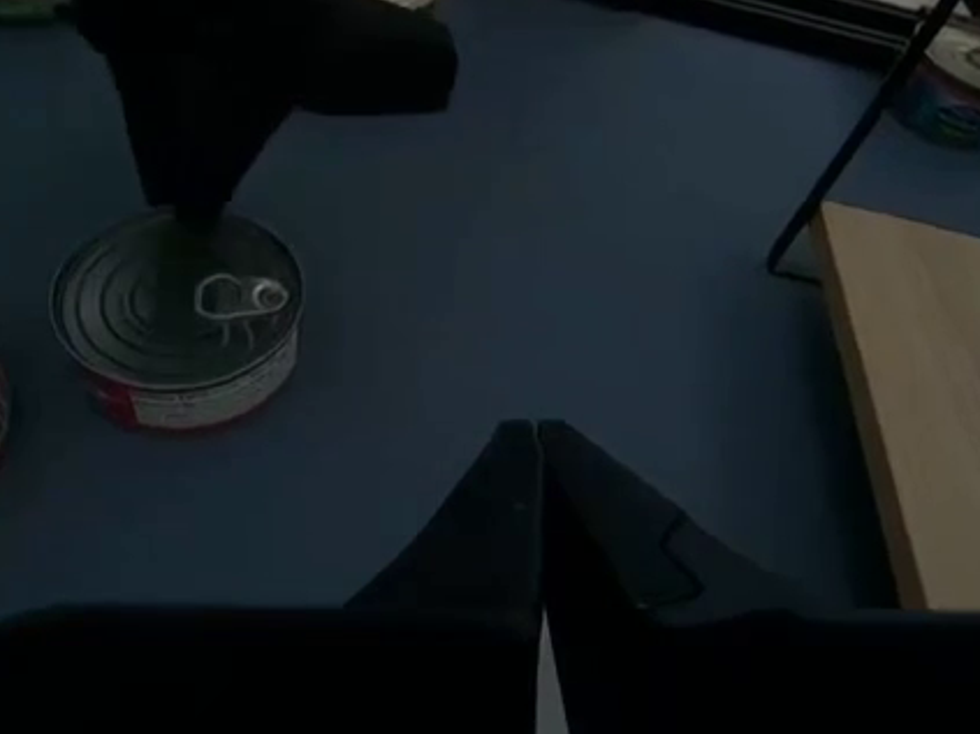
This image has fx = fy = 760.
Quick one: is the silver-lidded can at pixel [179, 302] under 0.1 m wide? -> yes
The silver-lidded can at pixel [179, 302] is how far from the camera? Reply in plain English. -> The z-distance from the camera to the silver-lidded can at pixel [179, 302] is 0.265 m.
